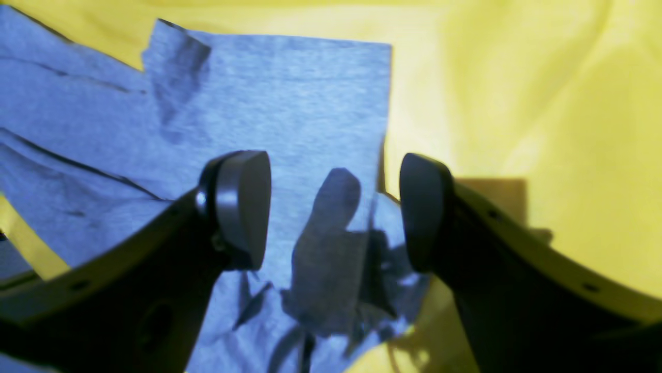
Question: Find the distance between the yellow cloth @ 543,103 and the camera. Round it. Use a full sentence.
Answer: The yellow cloth @ 543,103 has a depth from the camera of 0.18 metres.

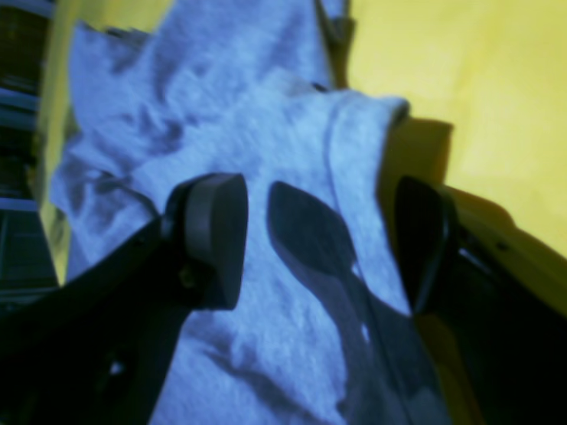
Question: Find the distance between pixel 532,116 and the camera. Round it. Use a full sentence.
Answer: Pixel 532,116 has a depth from the camera of 0.09 metres.

